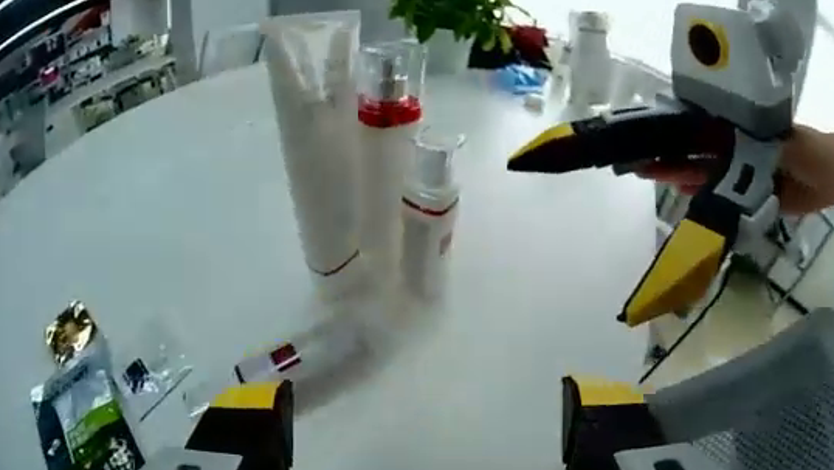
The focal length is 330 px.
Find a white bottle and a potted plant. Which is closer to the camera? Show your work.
White bottle: at (430, 193), depth: about 18.0 cm
Potted plant: at (453, 6), depth: about 69.5 cm
Depths: 18.0 < 69.5
Closer to the camera: white bottle
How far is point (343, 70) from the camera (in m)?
0.146
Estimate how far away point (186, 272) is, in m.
0.235
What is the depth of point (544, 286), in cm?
26.1
